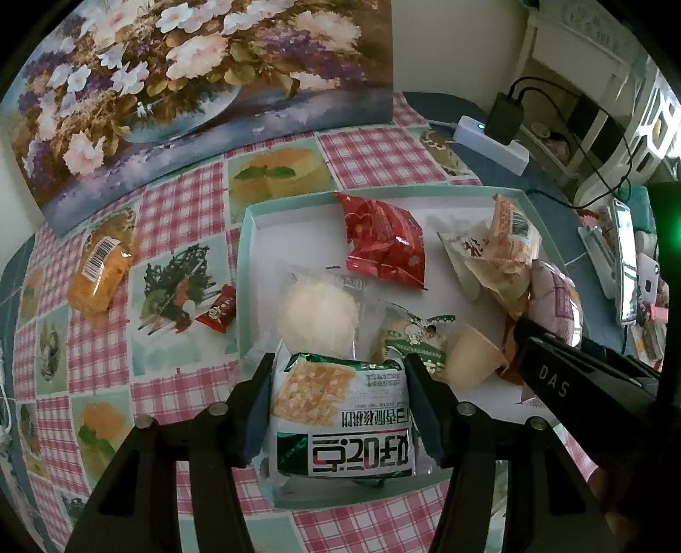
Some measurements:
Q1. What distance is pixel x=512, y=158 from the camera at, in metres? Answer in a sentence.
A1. From the lens, pixel x=512, y=158 is about 0.269 m away.

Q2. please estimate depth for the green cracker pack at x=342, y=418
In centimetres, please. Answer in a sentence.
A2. The distance from the camera to the green cracker pack at x=342, y=418 is 9.3 cm.

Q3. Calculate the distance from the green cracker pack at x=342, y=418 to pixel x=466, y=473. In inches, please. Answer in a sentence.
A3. The segment joining the green cracker pack at x=342, y=418 and pixel x=466, y=473 has a length of 2.2 in.

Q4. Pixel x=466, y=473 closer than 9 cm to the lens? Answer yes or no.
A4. Yes

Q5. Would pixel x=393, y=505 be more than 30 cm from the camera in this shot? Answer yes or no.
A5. No

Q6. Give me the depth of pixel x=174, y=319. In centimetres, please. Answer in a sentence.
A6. In this image, the depth of pixel x=174, y=319 is roughly 19.5 cm.

